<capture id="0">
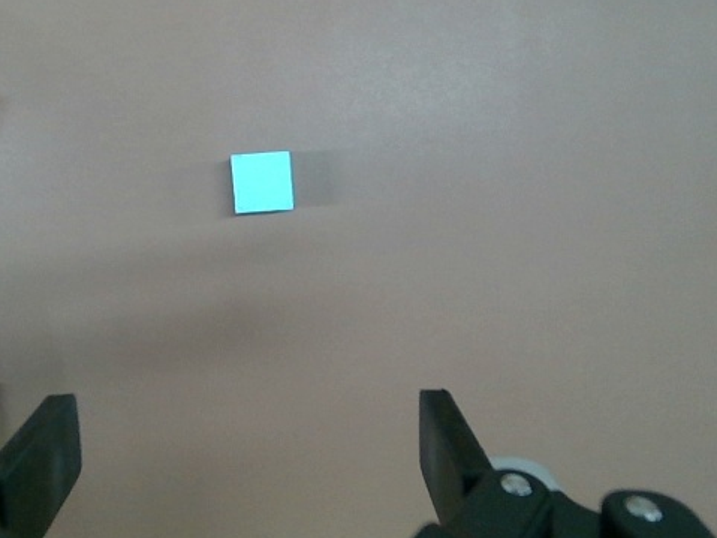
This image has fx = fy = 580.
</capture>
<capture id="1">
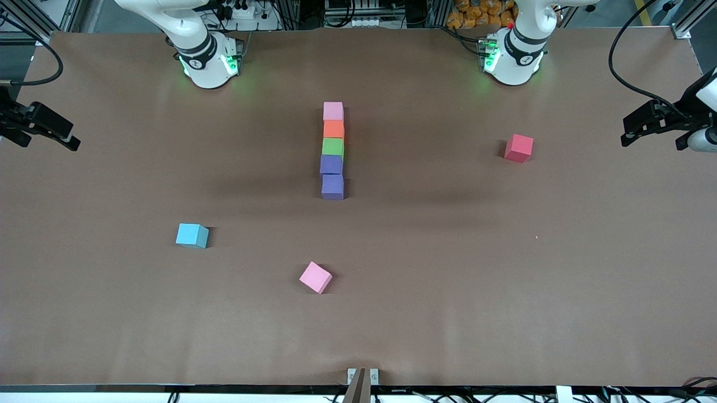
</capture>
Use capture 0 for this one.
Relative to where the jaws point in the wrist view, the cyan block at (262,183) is 0.6 inches up.
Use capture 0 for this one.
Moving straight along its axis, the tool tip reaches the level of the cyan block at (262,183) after 16.6 inches.
